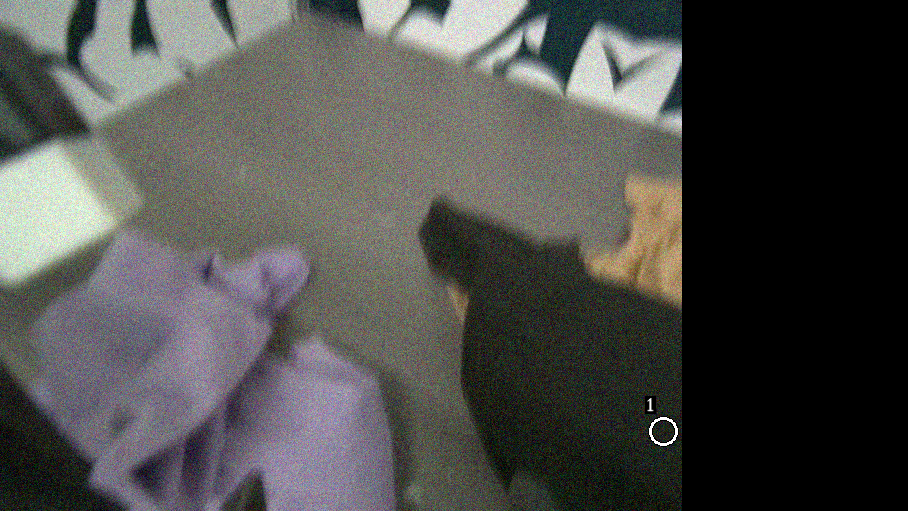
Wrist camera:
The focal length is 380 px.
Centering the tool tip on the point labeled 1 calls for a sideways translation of 0.125m to the right.
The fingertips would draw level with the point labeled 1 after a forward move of 0.060m.
